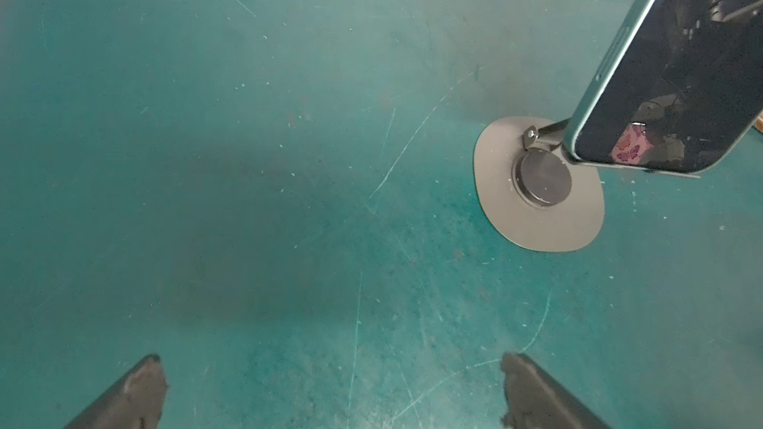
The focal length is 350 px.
finger alignment to the phone:
right: 6 inches / up: 3 inches
the gray stand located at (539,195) lateral side vs the fingertips:
right
the gray stand along-axis offset from the fingertips:
5 inches
axial distance tip to the phone:
3 inches
